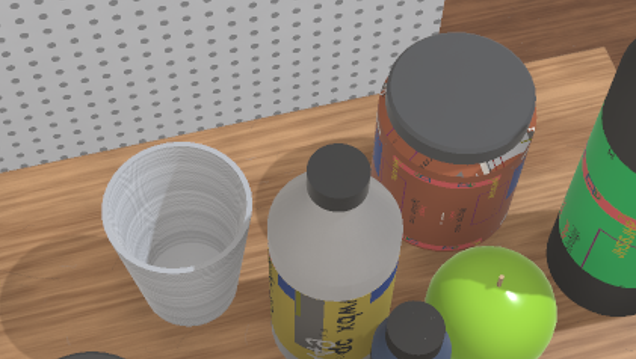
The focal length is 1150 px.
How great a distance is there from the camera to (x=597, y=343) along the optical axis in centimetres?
68.3

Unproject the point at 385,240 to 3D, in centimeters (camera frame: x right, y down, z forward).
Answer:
(3.3, 3.0, 56.5)

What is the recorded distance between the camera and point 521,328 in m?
0.622

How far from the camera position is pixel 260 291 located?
0.695 metres

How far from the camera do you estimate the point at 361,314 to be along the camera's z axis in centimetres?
60.0

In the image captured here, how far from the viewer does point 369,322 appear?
616 mm

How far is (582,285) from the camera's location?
67.6 cm

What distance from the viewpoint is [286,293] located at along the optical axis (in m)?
0.594

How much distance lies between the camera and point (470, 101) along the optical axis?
628 millimetres

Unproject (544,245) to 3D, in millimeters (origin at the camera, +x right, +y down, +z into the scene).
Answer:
(139, 40, 715)

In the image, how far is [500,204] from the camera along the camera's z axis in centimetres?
67.6
